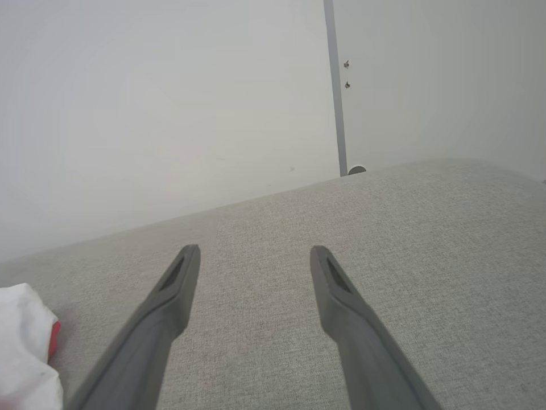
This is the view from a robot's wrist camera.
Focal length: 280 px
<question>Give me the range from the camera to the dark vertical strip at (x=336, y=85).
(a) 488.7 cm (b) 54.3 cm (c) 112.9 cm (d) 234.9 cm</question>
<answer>b</answer>
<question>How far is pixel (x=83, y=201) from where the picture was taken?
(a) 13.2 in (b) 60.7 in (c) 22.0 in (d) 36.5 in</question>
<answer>c</answer>
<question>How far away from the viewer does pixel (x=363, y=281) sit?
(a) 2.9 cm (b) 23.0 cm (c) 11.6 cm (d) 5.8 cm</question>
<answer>b</answer>
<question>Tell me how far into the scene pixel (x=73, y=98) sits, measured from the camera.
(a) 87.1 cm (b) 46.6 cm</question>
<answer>b</answer>
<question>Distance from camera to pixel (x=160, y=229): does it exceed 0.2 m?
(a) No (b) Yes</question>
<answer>b</answer>
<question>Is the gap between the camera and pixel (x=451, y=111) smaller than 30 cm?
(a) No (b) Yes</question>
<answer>a</answer>
